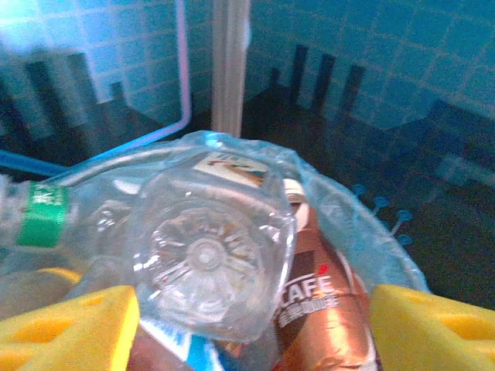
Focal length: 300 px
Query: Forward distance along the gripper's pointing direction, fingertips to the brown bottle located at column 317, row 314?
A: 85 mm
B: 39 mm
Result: B
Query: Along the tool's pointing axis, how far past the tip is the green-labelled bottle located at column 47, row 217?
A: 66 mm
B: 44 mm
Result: A
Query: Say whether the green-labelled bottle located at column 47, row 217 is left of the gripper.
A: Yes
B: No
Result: A
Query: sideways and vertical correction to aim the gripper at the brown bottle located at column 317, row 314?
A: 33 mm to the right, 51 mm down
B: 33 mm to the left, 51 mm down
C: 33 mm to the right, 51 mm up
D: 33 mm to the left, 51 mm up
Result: A
